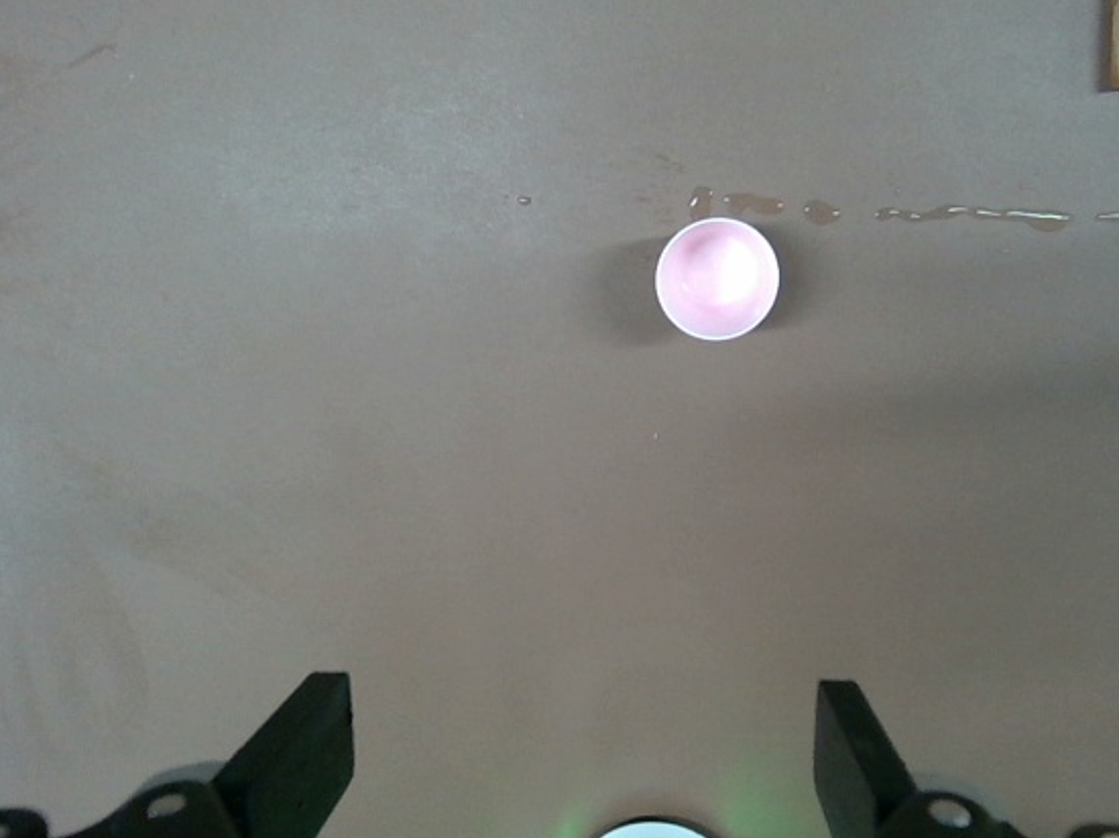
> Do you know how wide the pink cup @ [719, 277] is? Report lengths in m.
0.080 m
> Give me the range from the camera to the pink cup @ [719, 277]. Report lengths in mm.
565 mm
